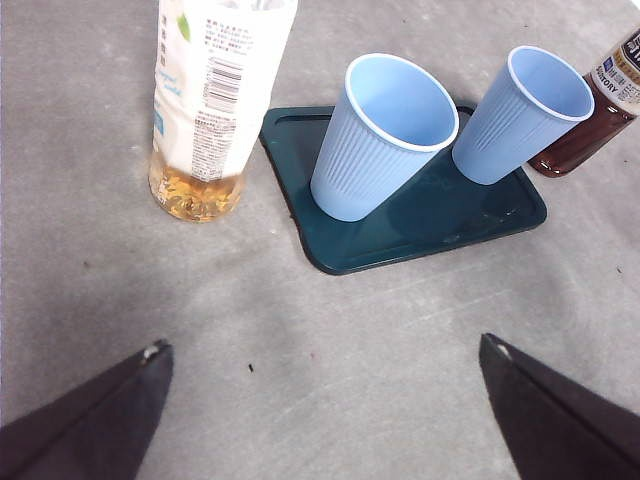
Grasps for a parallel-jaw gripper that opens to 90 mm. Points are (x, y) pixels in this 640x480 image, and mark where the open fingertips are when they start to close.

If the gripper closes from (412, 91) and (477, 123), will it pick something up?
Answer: No

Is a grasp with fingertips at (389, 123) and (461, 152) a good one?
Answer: Yes

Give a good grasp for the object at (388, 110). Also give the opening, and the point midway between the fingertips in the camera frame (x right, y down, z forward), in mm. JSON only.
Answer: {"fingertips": [[322, 140], [440, 173]], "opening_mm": 89, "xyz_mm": [38, -57, 311]}

